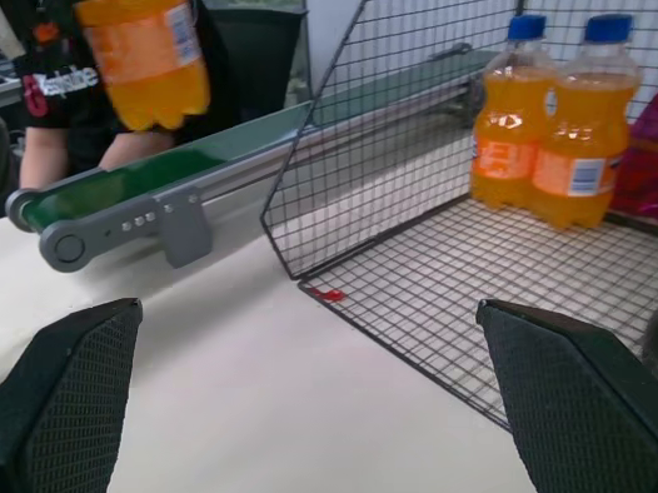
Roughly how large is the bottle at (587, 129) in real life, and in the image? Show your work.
Real size ≈ 15.7 cm
Edges: (565, 227), (614, 14)
Size in the image = sqrt((614 - 565)^2 + (227 - 14)^2) = 219 px
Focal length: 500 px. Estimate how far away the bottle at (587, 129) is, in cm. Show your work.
Distance = focal length * real size / size in the image = 500 * 15.7 / 219 = 35.8 cm
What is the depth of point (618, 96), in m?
0.355
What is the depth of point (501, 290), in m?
0.365
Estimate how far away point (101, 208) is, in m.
0.399
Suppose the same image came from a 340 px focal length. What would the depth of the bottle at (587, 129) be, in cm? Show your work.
Distance = focal length * real size / size in the image = 340 * 15.7 / 219 = 24.4 cm
